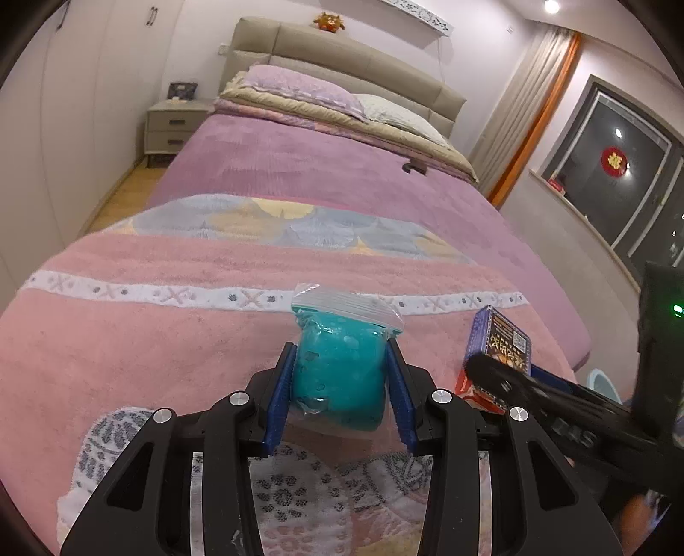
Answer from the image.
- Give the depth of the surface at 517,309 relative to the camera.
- About 244 mm.
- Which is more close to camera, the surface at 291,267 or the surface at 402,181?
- The surface at 291,267.
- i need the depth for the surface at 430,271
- About 228 mm.
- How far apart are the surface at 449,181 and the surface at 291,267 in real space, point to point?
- About 1471 mm.
